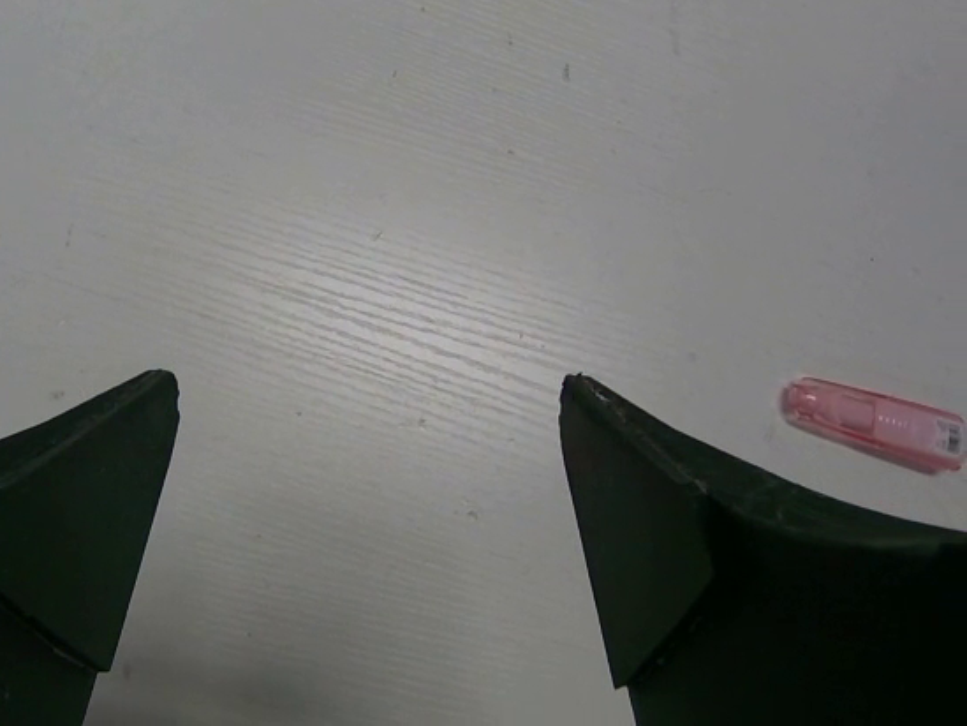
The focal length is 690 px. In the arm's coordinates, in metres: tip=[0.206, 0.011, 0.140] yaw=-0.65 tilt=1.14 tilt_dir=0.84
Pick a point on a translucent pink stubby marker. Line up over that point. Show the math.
Translucent pink stubby marker: at (902, 430)
Where the gripper would land: (315, 432)
Error right in the image ≈ 0.259 m
Error up in the image ≈ 0.003 m
Image right, in the arm's axes = (cos(yaw), sin(yaw)) = (cos(-0.65), sin(-0.65)) = (0.796, -0.605)
Image up, in the arm's axes = (-sin(yaw), cos(yaw)) = (0.605, 0.796)
Move = error right × image right + error up × image up = 0.259 × (0.796, -0.605) + 0.003 × (0.605, 0.796) = (0.208, -0.154) m
Target = tip + move = (0.206, 0.011) + (0.208, -0.154) = (0.414, -0.143) m
Distance to move = √(0.208² + (-0.154)²) = 0.259 m
Lined up before moving (within 0.02 m)? 0.259 ≥ 0.02, so no
